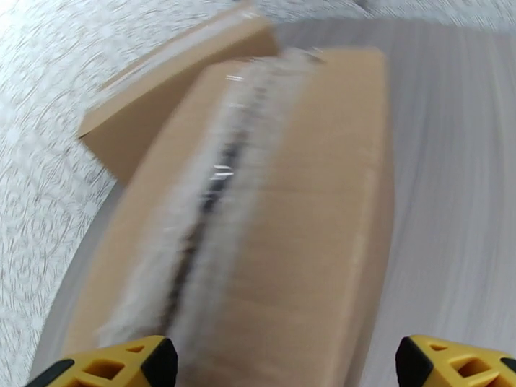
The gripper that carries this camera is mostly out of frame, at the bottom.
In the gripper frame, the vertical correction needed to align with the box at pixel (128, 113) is 0.05 meters up.
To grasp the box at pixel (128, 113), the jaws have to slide left.
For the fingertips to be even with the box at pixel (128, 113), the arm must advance 0.21 meters.
